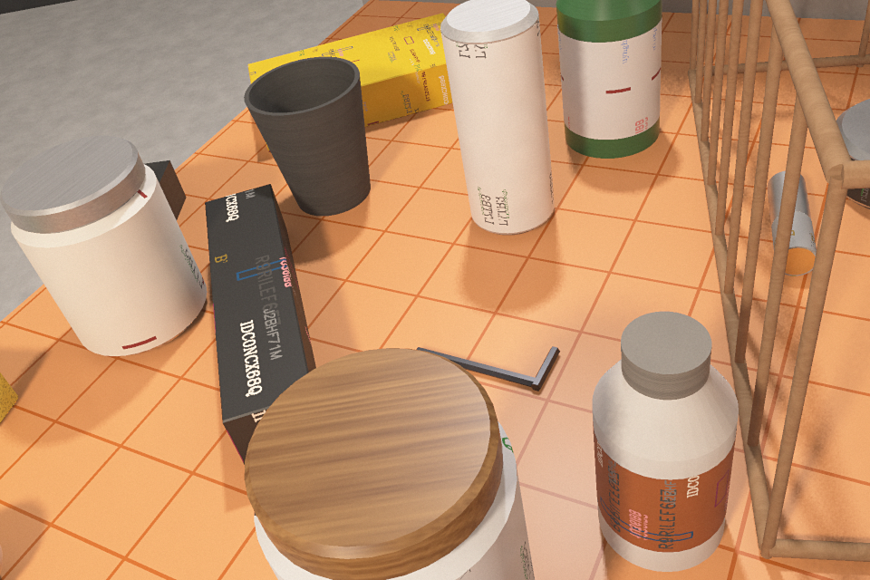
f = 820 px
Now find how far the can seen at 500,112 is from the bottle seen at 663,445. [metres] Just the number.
0.228

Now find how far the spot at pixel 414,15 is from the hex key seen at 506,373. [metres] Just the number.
0.479

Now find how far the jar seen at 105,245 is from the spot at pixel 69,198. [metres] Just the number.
0.029

